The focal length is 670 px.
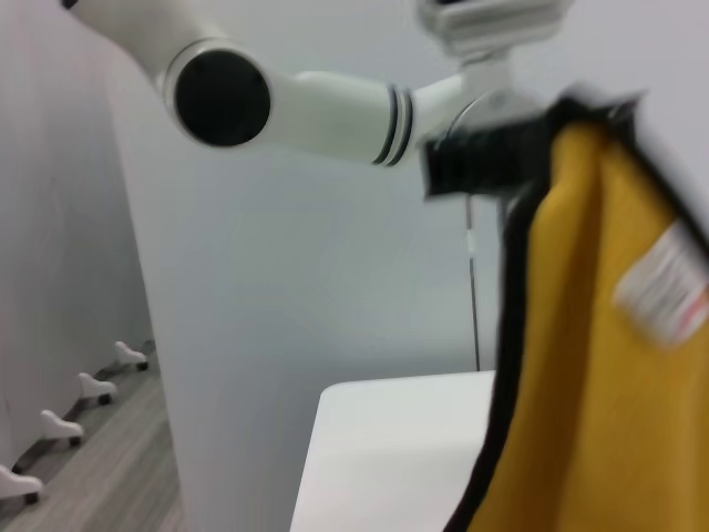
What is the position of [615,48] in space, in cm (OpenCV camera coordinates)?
(25.8, -22.4, 69.0)

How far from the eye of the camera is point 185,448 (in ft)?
2.744

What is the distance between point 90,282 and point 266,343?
1694 mm

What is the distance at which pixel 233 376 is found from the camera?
805 millimetres

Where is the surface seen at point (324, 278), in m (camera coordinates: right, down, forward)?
(-0.043, 0.013, 0.766)

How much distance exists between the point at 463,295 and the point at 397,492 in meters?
0.292

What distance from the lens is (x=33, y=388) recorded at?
6.720 ft

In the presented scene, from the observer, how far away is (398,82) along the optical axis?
705 mm

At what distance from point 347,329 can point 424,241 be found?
0.454 feet

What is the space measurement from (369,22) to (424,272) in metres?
0.272

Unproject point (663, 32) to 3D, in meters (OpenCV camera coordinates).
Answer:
(0.304, -0.237, 0.684)

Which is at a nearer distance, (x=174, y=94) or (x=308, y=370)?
(x=174, y=94)

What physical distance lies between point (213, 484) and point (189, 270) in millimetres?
280

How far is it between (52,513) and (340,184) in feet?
5.077

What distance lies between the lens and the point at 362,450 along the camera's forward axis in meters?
0.595

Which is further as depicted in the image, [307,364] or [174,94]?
[307,364]

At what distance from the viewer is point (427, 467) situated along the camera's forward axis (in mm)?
559

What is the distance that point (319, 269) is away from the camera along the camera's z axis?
76.3 cm

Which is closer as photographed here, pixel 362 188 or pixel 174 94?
pixel 174 94

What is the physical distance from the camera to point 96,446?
2.139 meters

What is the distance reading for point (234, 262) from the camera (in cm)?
76.6
